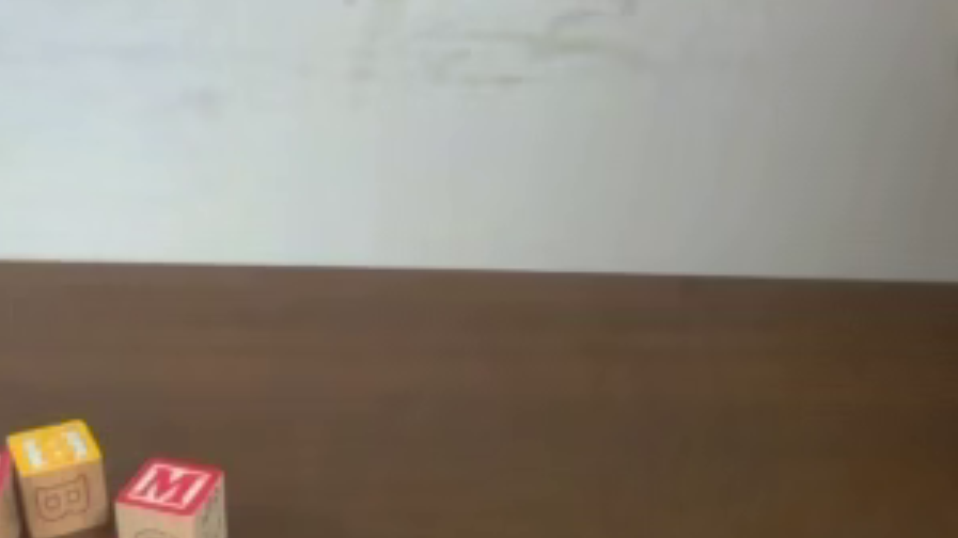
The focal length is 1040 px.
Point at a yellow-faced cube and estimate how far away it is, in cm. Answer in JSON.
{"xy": [59, 462], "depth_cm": 38.6}
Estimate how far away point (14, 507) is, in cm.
38.8
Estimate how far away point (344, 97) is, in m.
0.579
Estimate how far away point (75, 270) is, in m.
0.619
